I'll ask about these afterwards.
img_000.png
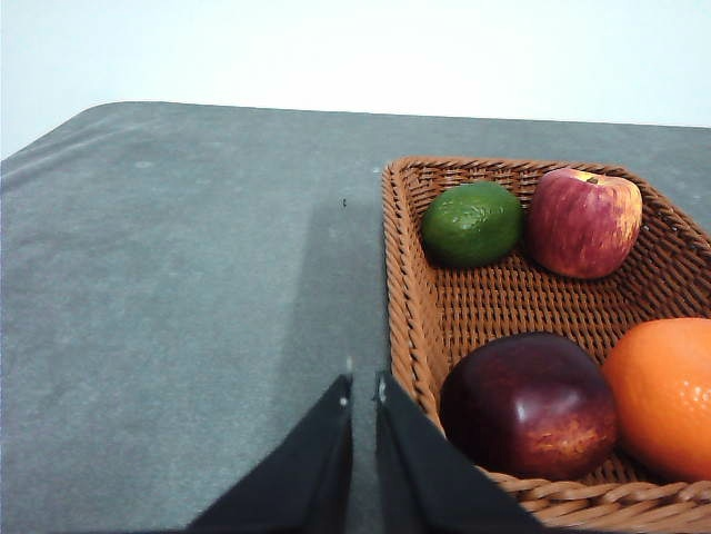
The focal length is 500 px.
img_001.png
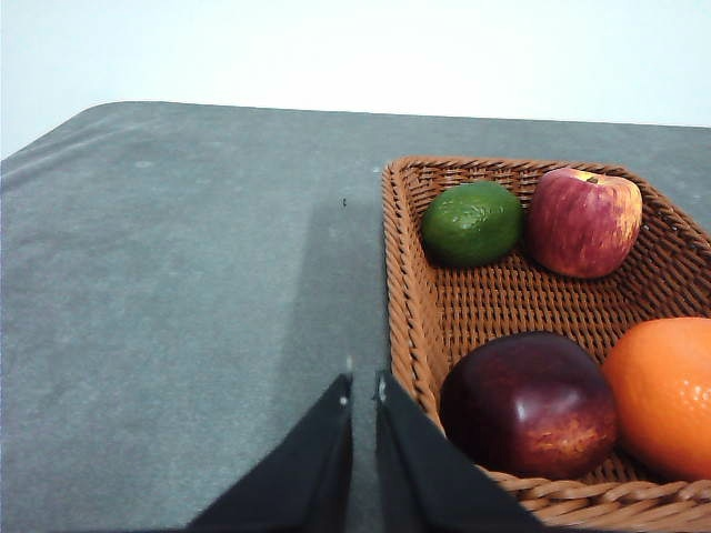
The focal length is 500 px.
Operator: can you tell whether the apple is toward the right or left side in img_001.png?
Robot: right
